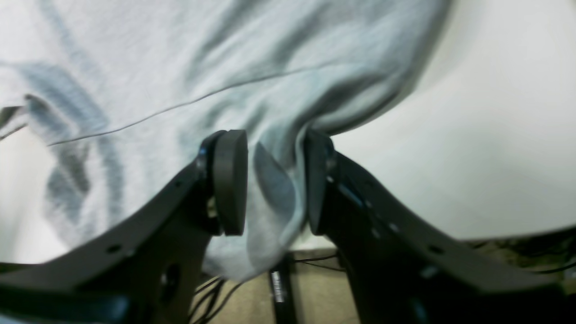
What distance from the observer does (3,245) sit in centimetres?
21.8

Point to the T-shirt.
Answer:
(180,67)
